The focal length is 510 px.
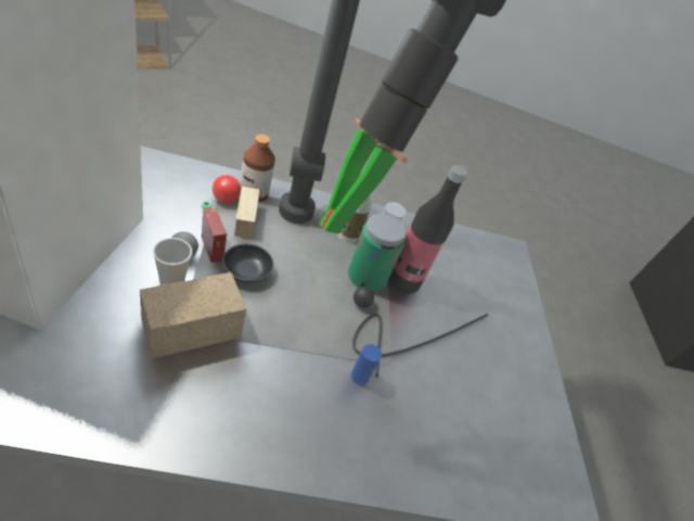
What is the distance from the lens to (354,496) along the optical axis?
0.770m

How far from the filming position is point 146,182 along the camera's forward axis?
1123mm

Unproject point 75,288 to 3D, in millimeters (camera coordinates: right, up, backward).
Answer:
(-471, -48, -885)

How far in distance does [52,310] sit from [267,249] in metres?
0.408

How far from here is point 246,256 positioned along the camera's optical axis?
3.399 feet

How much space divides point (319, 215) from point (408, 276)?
0.272 m

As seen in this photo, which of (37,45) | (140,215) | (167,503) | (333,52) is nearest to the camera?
(37,45)

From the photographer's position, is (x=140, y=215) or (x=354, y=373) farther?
(x=140, y=215)

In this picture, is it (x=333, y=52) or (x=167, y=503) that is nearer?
(x=333, y=52)

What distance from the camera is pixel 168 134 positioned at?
2.235 meters

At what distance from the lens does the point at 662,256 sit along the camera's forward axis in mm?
2160

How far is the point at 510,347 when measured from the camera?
3.468ft

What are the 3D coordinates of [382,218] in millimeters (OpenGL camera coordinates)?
(69, 82, -1001)

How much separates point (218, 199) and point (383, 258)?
1.290 feet

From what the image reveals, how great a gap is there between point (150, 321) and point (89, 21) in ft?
1.401

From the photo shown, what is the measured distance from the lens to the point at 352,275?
1.052 metres

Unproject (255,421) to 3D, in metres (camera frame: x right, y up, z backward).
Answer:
(-0.146, -0.256, -0.812)

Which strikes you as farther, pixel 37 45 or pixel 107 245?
pixel 107 245

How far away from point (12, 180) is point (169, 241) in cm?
30.7

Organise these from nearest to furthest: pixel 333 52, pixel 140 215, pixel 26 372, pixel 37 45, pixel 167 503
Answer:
pixel 37 45, pixel 26 372, pixel 333 52, pixel 140 215, pixel 167 503

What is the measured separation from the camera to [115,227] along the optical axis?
94.4 centimetres

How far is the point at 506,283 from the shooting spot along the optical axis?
1192 millimetres

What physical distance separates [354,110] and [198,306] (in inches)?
85.27
